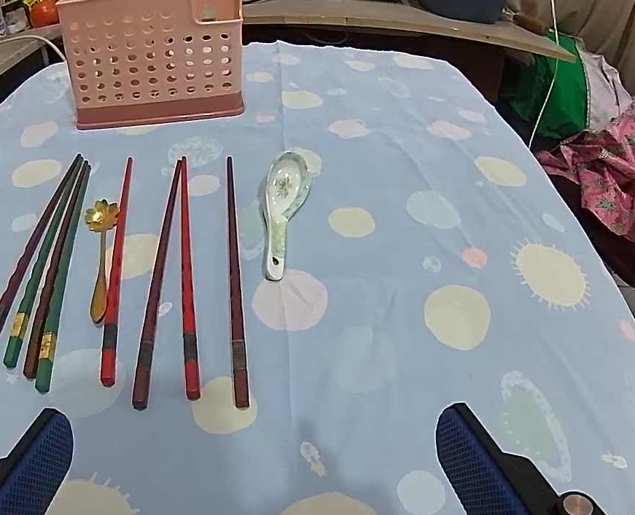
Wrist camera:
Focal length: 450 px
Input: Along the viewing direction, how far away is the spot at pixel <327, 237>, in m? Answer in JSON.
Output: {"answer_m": 0.318}
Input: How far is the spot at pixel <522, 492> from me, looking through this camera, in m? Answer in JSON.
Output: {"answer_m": 0.074}
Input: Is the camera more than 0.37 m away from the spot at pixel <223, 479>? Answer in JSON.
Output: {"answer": false}
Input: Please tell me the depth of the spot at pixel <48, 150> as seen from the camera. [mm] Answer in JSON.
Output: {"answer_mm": 397}
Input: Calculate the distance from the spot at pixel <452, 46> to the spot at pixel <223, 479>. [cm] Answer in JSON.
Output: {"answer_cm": 96.0}
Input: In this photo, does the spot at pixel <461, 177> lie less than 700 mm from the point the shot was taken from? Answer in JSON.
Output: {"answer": true}
